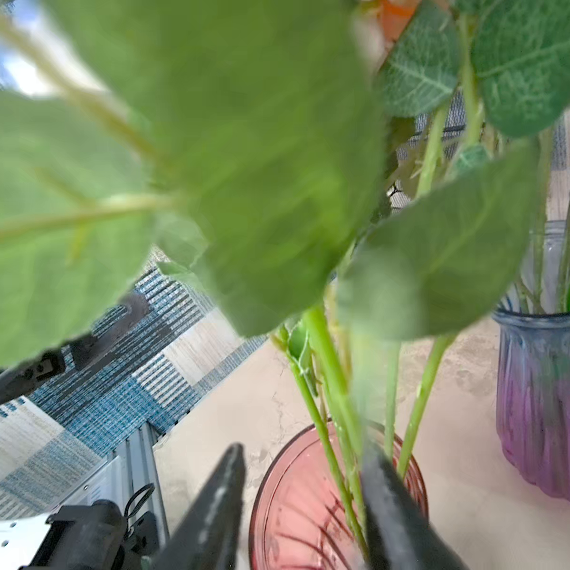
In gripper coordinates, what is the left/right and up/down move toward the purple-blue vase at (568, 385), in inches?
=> right 7.5, then down 3.0
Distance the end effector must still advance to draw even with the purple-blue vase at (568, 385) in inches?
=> 4.3
